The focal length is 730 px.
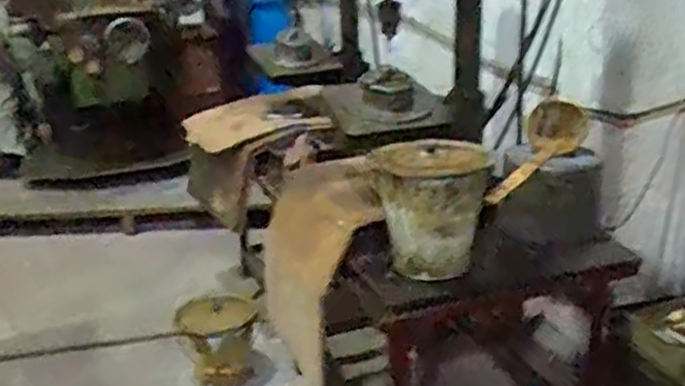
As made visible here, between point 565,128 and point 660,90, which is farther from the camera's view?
point 660,90

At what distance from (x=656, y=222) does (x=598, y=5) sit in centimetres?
66.7

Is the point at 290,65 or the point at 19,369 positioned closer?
the point at 19,369

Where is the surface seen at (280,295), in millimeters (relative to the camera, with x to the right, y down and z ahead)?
(-177, 294, 2081)

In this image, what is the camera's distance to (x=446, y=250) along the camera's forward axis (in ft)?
4.919

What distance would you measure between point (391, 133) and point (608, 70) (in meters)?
0.764

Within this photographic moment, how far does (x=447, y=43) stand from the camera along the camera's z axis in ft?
6.030

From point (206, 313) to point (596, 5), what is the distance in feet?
4.943

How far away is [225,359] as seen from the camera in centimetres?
229.2

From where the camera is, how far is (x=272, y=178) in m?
2.405

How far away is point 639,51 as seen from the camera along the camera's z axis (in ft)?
6.800

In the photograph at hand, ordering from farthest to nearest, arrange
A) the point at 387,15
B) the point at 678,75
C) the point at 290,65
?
the point at 290,65 → the point at 678,75 → the point at 387,15

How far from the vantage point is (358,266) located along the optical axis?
179.7 cm

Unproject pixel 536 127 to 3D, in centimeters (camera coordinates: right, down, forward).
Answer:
(47.5, -16.1, 178.1)

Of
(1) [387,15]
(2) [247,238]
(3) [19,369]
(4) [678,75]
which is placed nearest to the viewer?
(1) [387,15]

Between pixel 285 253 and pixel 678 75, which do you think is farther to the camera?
pixel 678 75

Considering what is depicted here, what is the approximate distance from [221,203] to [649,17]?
147.4 centimetres

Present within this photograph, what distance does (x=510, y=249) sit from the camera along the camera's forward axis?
1.790 m

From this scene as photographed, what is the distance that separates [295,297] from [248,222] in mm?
736

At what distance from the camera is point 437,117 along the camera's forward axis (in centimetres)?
180.0

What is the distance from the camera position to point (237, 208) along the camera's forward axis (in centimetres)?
251.6

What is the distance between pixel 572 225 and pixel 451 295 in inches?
13.90

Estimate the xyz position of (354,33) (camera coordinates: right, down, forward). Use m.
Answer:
(0.043, -0.591, 2.690)
